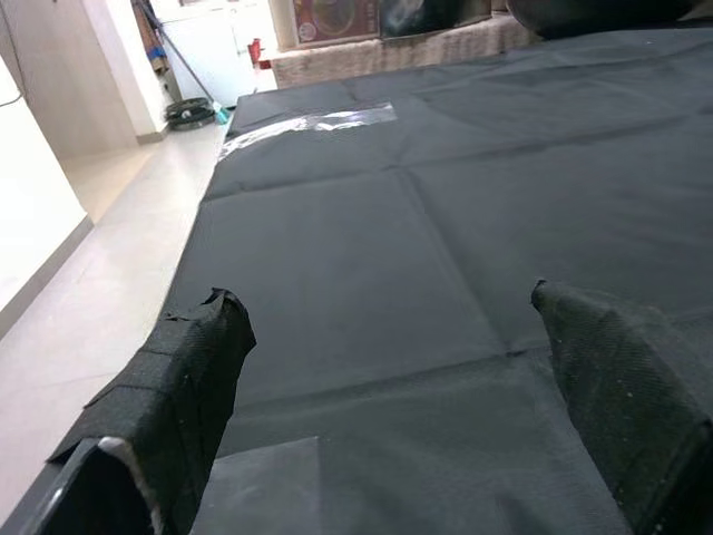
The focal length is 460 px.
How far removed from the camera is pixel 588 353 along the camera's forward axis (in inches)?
3.22

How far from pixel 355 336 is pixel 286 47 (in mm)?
1035

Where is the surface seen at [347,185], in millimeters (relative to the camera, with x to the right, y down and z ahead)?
(-11, -59, 329)

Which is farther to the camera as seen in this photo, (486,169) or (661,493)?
(486,169)

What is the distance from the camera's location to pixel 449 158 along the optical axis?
0.344 metres

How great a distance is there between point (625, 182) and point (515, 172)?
0.066 metres

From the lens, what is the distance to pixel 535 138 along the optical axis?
0.357m

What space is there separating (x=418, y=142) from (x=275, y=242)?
6.79 inches

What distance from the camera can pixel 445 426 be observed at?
156 millimetres

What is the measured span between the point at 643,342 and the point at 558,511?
82mm

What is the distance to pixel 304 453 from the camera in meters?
0.153

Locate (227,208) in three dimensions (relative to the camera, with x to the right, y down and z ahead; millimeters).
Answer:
(-94, -42, 322)

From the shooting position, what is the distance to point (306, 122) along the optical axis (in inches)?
18.86

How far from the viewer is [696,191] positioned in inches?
10.33

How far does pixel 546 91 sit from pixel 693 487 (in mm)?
463

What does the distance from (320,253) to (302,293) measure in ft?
0.120

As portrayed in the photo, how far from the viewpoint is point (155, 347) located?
0.238 feet

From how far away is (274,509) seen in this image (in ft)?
0.449

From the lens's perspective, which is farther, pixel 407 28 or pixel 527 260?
pixel 407 28

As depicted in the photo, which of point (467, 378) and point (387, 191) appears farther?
point (387, 191)

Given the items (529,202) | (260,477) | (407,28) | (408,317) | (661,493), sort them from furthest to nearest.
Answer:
1. (407,28)
2. (529,202)
3. (408,317)
4. (260,477)
5. (661,493)

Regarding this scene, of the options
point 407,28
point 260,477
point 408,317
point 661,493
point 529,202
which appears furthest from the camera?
point 407,28

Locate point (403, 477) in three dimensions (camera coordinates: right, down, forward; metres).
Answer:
(0.013, 0.064, 0.142)
